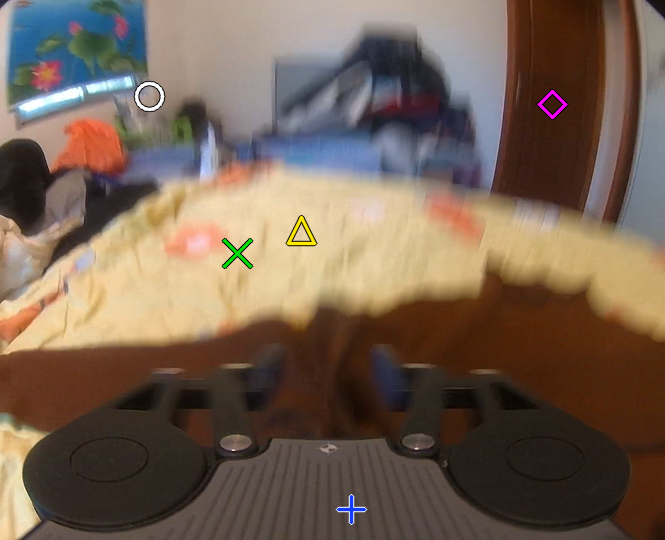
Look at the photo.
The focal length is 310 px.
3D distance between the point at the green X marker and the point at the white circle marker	233 cm.
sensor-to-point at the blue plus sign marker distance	4 cm.
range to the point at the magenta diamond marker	162 cm.
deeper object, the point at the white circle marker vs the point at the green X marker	The point at the white circle marker.
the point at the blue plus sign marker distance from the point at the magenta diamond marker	267 cm.
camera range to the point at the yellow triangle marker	41 cm.
